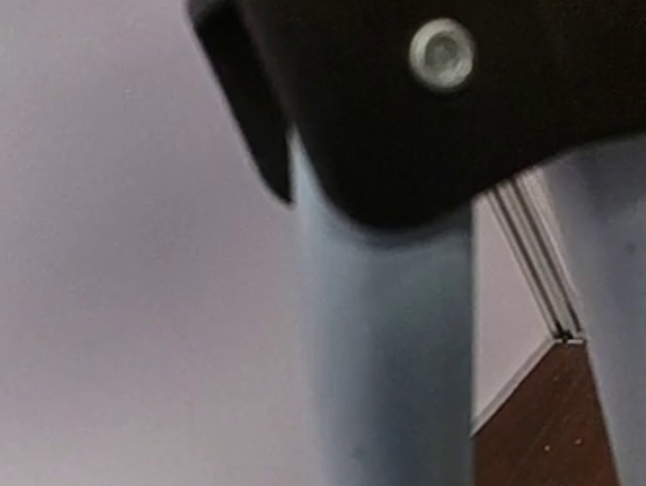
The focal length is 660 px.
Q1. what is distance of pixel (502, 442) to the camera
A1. 55.2 centimeters.

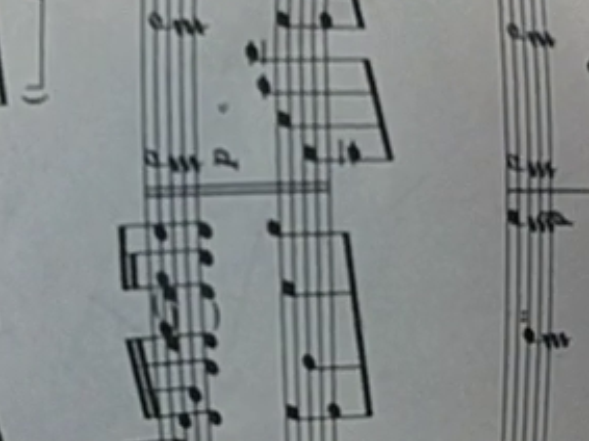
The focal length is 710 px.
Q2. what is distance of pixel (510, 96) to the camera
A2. 9.2 centimeters.

